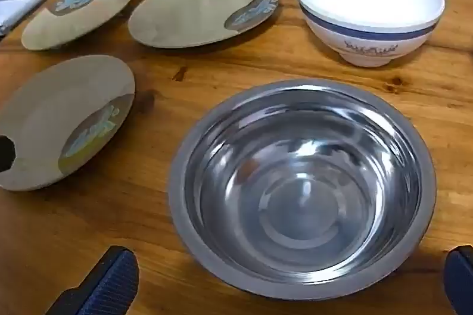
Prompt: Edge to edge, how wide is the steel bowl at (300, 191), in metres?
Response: 0.127

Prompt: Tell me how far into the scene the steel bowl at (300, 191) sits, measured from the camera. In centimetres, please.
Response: 20.6

